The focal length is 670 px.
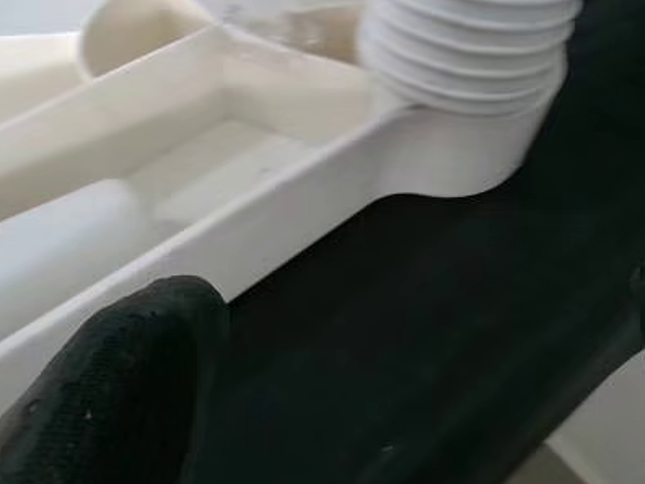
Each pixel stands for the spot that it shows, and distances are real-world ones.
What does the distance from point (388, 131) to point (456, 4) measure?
4.4 centimetres

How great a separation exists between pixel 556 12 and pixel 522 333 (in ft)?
0.322

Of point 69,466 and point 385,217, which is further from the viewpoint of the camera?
point 385,217

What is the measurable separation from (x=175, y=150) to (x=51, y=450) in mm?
184

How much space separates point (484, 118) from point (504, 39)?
30 millimetres

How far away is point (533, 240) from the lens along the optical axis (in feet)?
0.744

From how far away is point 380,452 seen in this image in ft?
0.607

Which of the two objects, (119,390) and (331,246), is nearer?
(119,390)

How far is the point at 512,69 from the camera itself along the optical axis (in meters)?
0.185

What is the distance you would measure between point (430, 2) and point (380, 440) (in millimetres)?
122

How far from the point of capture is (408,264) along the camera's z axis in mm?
217

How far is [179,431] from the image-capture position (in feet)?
0.280

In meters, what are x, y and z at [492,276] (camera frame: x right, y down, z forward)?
(0.057, 0.011, 0.218)

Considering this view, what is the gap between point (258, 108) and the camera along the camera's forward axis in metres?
0.243

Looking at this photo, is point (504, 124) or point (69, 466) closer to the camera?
point (69, 466)

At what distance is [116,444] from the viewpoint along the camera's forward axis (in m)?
0.070

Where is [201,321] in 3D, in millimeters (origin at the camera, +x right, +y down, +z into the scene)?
(-16, 11, 93)

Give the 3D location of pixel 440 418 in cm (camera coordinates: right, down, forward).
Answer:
(3.5, 5.1, 19.2)

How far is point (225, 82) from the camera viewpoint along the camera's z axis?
23.7cm

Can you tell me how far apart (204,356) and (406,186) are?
0.477 feet

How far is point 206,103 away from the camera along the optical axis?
23.8 cm
